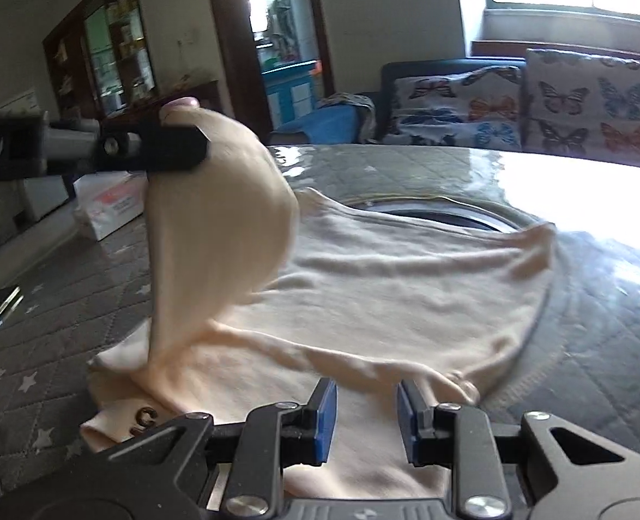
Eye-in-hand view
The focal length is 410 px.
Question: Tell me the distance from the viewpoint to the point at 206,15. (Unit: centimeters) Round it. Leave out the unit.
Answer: 244

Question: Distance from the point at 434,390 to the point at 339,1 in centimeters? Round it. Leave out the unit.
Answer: 231

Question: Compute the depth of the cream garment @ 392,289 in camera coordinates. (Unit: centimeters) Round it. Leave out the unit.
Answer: 31

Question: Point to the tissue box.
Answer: 109,202

